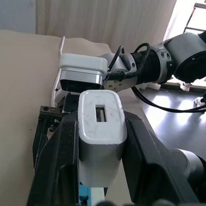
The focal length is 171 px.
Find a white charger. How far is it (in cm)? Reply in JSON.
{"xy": [100, 124], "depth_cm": 8.0}
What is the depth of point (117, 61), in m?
0.273
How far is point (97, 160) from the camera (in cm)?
8.0
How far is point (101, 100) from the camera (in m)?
0.090
